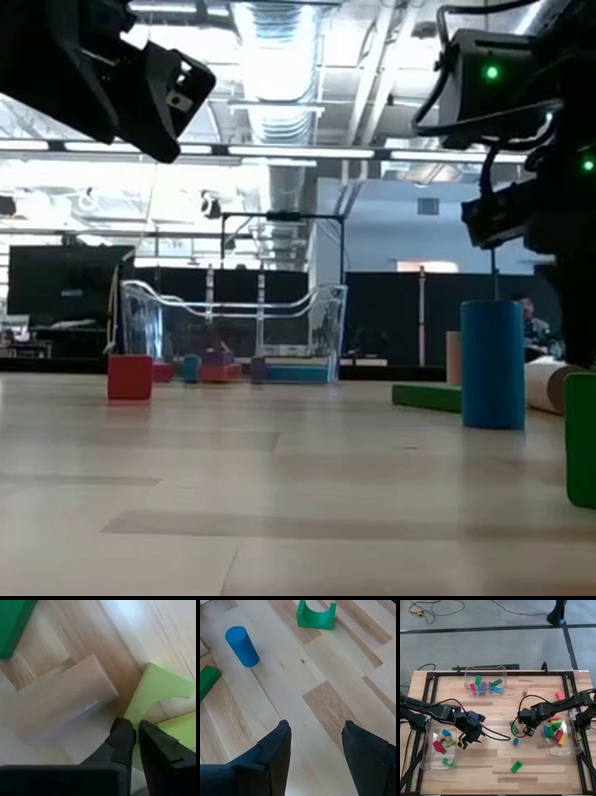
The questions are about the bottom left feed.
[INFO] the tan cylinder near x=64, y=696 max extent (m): 0.061
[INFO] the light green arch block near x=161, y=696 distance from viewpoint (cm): 10.9
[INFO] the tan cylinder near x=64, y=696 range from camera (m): 0.101
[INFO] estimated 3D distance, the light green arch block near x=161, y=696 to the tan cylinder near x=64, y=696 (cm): 5.5
